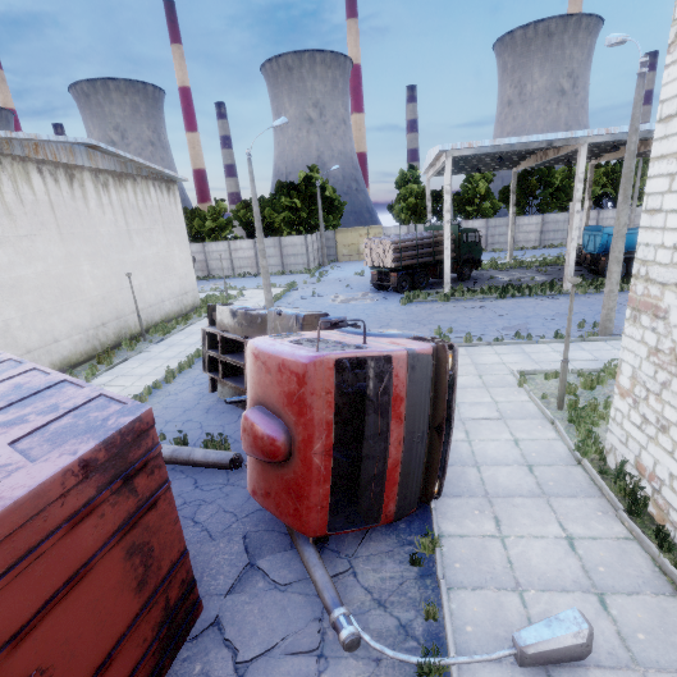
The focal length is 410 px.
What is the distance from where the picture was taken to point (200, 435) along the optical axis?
10.5m

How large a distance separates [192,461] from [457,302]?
1827 centimetres

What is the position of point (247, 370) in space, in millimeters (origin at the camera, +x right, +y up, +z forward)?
(-1476, -539, 6686)

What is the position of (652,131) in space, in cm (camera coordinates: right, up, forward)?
(1598, 1048, 2134)

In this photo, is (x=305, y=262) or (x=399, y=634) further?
(x=305, y=262)

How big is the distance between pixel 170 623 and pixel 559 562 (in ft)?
17.6

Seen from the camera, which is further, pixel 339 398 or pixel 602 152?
pixel 602 152

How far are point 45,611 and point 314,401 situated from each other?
3418mm

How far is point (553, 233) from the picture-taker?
4773 cm

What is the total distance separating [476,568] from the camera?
18.9 ft

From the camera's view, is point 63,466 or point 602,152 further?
point 602,152

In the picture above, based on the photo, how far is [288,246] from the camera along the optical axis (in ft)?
142

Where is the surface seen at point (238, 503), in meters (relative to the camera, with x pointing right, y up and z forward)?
(-1.91, -3.18, 7.69)

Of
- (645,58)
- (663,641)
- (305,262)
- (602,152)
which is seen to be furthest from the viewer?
(305,262)

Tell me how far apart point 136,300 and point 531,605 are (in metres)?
20.1

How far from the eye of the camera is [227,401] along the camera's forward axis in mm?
7728

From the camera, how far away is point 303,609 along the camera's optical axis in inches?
211

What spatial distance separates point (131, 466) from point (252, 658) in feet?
9.17

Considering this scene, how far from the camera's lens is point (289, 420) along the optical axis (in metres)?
5.87

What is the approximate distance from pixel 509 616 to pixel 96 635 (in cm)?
474

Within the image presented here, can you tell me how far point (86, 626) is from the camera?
3.64 metres

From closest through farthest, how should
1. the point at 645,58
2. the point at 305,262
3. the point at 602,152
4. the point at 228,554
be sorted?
1. the point at 228,554
2. the point at 645,58
3. the point at 602,152
4. the point at 305,262

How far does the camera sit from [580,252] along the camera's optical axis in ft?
102
